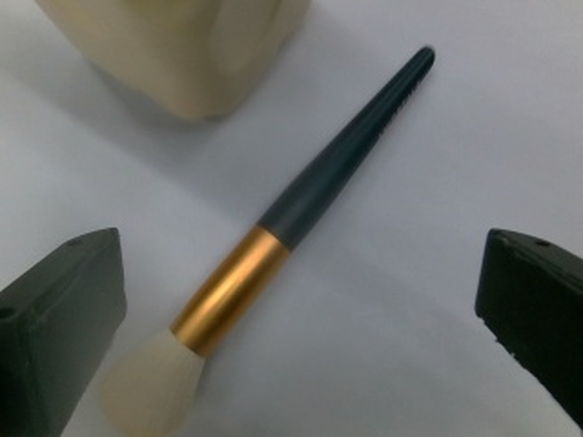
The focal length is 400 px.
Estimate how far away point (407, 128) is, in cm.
15.9
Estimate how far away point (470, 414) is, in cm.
14.0
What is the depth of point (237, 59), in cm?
12.6
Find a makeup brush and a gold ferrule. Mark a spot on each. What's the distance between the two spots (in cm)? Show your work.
Makeup brush: at (148, 383), depth ≈ 11.9 cm
Gold ferrule: at (225, 297), depth ≈ 13.2 cm
Gap in the image plane ≈ 3.2 cm
Depth gap = 13.2 - 11.9 = 1.3 cm
Straight-line distance = √(gap in the image plane² + depth gap²) = √(3.2² + 1.3²) = 3.5 cm
